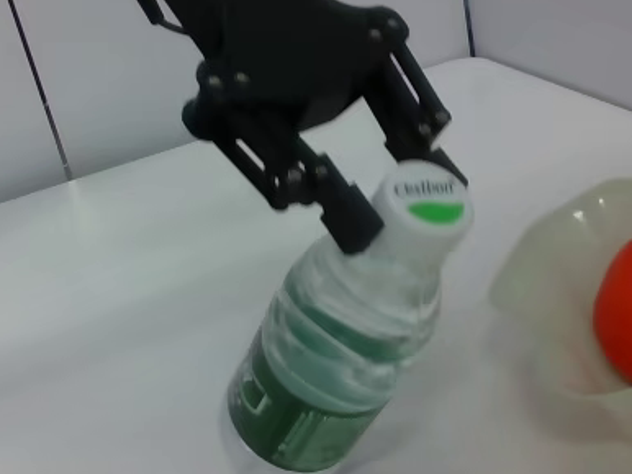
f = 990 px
depth of point [18, 348]
around 60.8 cm
Work out how far point [528, 414] is from the camera's viewpoint.
around 46.4 cm
Point [629, 429] and point [316, 437]: distance?
around 14.2 cm
How far off is point [94, 417] from whoever took this picture?
around 52.5 cm
I need to know which is nearer the camera, point [316, 437] or point [613, 26].
point [316, 437]
From the camera, how far is point [521, 15]?
around 85.8 cm
what is distance of point [629, 429] to the camera
around 44.2 cm
Estimate, in the real 3D scene, the distance from point [18, 348] to point [528, 414].
around 31.6 cm
